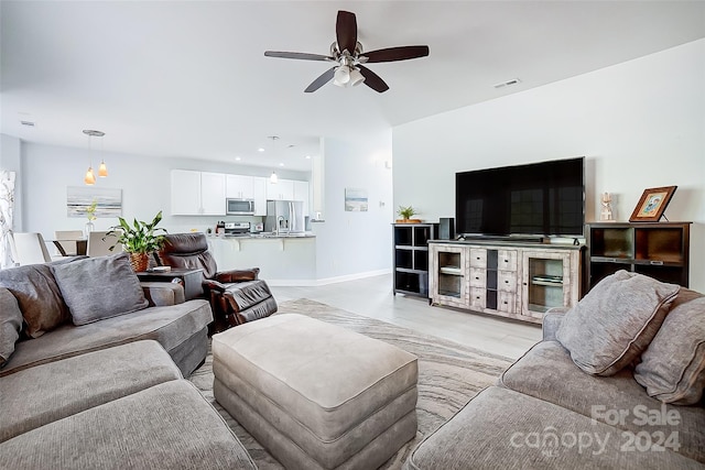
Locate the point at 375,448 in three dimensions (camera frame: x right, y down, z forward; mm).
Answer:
(96, 908, 1370)

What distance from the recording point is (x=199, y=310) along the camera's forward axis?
2.37 m

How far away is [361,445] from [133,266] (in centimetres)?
261

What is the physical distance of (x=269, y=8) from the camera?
88.0 inches

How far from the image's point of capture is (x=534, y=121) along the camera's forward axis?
12.1 ft

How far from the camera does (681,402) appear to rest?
1.10 m

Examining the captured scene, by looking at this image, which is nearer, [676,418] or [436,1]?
[676,418]

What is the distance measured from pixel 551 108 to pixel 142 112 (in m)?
5.02

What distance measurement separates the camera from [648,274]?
2898 millimetres

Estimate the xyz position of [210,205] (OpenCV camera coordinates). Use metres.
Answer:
(-3.27, -0.69, 7.45)

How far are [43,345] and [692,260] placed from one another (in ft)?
15.4

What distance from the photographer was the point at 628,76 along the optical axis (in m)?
3.07

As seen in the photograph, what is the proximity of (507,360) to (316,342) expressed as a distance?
1.73 meters

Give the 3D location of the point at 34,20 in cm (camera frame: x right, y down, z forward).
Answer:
(-228, -154, 232)

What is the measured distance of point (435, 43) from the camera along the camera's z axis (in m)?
2.71

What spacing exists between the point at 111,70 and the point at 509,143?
4.31 metres

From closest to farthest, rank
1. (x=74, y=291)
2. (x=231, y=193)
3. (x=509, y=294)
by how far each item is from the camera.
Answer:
(x=74, y=291) → (x=509, y=294) → (x=231, y=193)

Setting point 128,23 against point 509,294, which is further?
point 509,294

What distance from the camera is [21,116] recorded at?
4.30 metres

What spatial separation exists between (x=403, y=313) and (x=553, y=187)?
85.2 inches

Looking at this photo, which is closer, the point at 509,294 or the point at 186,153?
the point at 509,294

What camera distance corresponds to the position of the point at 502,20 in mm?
2402

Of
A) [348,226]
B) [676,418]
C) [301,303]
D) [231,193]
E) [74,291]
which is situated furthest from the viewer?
[231,193]
